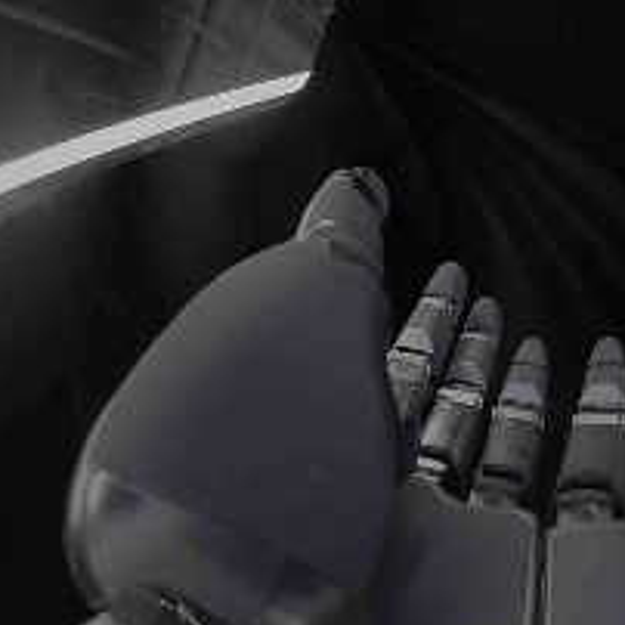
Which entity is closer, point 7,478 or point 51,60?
point 7,478

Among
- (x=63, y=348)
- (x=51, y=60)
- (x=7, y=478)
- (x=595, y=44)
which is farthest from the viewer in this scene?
(x=51, y=60)

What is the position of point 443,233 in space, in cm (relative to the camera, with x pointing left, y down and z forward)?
(-32.9, -15.3, 102.6)

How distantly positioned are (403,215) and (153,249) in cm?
62.1

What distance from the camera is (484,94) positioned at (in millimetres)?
1155

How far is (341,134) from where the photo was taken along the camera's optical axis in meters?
1.223

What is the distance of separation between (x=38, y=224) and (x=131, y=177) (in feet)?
0.785

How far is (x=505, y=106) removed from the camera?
3.682 ft

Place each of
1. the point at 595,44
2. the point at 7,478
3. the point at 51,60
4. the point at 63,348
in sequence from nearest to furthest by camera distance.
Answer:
the point at 7,478, the point at 63,348, the point at 595,44, the point at 51,60

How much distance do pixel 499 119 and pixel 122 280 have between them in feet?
3.462

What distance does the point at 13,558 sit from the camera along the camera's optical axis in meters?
0.492

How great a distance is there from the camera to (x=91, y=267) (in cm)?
75.3

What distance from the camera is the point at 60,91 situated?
6.325 feet

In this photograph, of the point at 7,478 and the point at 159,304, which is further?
the point at 159,304

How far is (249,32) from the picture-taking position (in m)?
2.607

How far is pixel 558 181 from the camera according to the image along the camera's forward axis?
999mm

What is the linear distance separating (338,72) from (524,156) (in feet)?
2.115

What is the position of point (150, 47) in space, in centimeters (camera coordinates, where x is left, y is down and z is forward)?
(99.0, -124.0, 222.4)

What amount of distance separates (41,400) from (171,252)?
37.2 cm

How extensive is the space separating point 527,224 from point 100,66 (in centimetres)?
223.7

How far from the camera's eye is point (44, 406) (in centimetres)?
59.7

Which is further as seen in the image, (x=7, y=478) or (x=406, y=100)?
(x=406, y=100)

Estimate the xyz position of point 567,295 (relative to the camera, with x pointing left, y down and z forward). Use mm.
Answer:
(-600, -14, 901)
